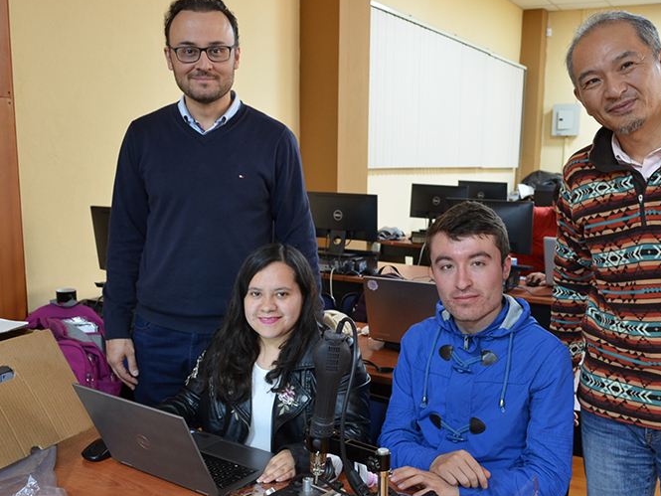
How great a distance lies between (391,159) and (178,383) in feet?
14.8

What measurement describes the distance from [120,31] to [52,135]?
768mm

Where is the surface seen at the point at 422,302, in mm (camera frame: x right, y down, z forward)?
(340, 201, 2259)

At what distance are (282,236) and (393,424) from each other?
2.31ft

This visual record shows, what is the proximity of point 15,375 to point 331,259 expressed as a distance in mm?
2464

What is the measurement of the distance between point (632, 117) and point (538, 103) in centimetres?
845

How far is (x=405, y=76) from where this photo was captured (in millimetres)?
6125

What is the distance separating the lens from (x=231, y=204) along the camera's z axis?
5.96 ft

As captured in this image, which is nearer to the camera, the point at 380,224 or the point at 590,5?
the point at 380,224

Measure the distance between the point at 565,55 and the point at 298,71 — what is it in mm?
3821

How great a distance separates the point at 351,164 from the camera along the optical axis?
5.13m

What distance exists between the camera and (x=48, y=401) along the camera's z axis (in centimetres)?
147

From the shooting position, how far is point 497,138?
331 inches

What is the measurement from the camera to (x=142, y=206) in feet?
6.32

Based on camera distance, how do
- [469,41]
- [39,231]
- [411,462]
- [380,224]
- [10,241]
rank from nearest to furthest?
[411,462] < [10,241] < [39,231] < [380,224] < [469,41]

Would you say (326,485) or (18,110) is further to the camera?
(18,110)

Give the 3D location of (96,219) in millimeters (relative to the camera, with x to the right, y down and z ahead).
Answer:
(-1136, -141, 3083)

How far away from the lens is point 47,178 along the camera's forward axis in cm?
321

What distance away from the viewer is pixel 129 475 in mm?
1360

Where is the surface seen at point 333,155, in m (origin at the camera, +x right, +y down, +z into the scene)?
(0.03, -0.74, 4.94)

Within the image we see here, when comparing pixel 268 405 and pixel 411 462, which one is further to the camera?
pixel 268 405

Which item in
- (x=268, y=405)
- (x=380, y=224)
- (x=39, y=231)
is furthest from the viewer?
(x=380, y=224)

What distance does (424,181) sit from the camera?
677 centimetres
